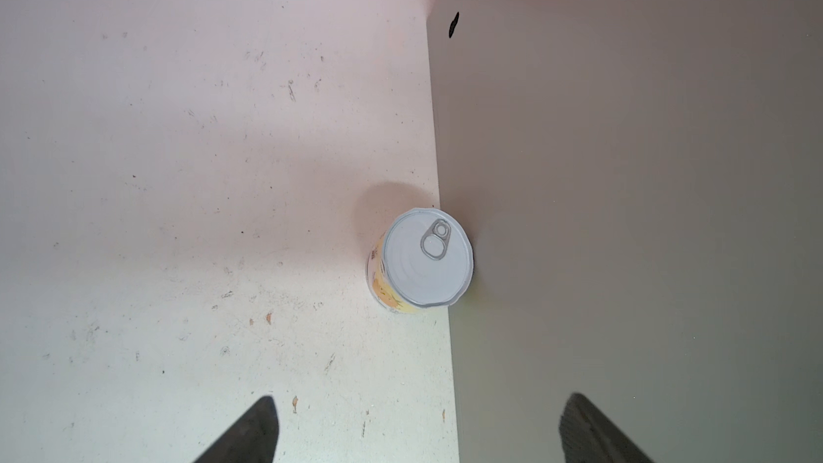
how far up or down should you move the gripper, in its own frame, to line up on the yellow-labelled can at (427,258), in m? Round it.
0.04 m down.
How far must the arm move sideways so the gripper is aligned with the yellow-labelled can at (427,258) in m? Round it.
0.01 m to the right.
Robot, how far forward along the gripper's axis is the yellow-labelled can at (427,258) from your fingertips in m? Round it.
0.16 m.
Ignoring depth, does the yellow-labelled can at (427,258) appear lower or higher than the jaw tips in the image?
Higher.
